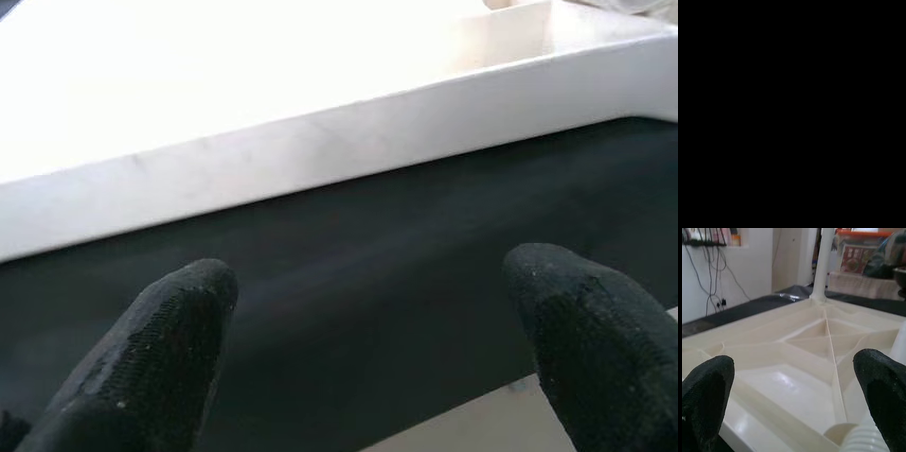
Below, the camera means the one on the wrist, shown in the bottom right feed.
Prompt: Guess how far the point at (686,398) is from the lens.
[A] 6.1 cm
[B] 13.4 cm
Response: [A]

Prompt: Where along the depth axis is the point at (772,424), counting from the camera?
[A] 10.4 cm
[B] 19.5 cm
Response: [B]

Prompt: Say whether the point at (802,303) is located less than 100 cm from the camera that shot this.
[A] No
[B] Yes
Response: [B]

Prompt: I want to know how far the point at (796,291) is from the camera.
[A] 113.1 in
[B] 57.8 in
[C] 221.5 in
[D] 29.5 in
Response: [D]

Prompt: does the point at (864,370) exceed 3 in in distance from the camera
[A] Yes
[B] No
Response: [A]

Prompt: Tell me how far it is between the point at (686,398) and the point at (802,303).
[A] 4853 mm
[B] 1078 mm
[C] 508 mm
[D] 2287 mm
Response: [C]

